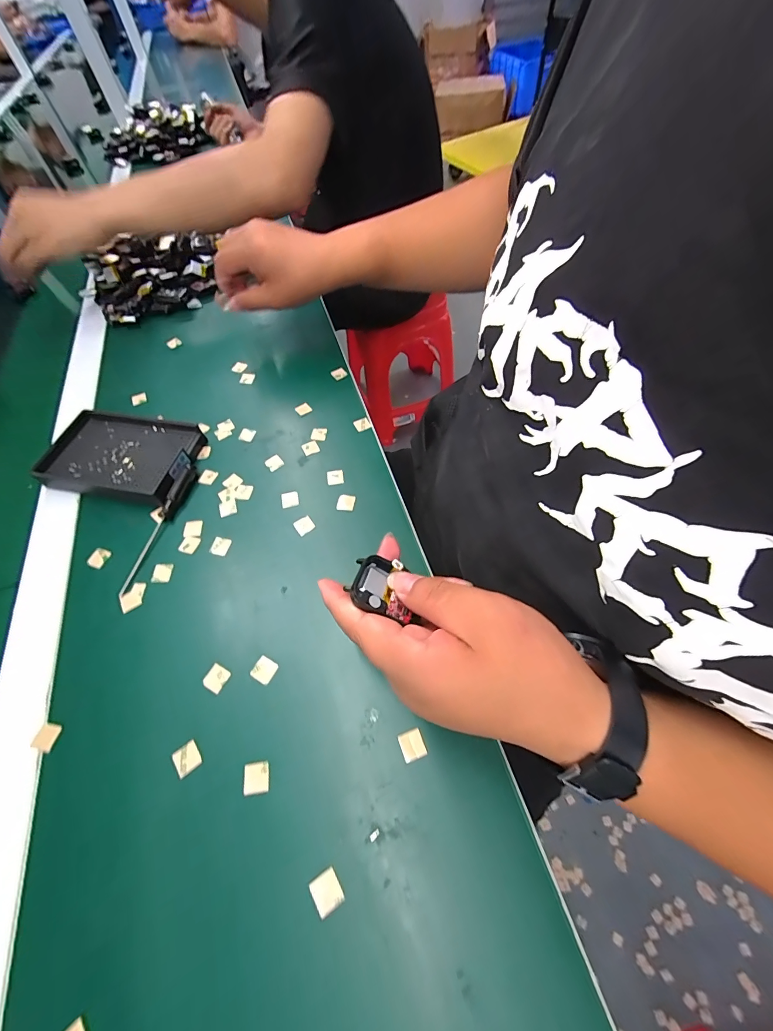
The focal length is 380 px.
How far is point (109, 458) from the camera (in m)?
0.371
